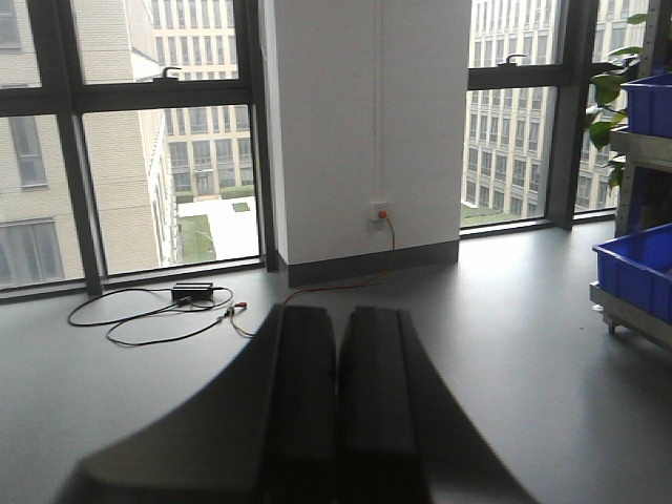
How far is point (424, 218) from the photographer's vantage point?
8.114 ft

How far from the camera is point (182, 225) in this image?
8.029 ft

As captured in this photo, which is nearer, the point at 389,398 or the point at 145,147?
the point at 389,398

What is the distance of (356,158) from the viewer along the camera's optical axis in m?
2.293

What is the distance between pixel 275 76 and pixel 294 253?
0.762 meters

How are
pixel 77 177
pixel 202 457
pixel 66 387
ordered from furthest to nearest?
pixel 77 177 > pixel 66 387 > pixel 202 457

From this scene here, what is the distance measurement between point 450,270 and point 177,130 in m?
1.416

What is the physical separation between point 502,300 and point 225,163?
1.371 meters

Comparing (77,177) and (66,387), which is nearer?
(66,387)

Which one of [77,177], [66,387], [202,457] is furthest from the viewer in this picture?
[77,177]

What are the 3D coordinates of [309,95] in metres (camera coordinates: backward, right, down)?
(-2.162, -0.066, -0.559)

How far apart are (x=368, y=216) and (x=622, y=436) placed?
1.308 meters

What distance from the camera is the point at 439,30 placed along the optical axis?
7.388 feet

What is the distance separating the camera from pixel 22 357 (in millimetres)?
1827

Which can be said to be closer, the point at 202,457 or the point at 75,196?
the point at 202,457

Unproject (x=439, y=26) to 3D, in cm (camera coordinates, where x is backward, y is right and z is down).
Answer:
(-224.5, 49.1, -87.1)

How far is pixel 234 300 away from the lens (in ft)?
7.234

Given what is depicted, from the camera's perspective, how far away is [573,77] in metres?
2.689

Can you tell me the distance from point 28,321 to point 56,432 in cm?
80.6

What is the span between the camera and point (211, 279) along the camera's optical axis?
2.429 m

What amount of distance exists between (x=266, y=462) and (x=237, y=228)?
2498 mm

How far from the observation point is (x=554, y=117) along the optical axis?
111.82 inches

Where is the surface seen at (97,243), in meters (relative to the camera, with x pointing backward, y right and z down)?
(-2.302, -1.005, 0.061)
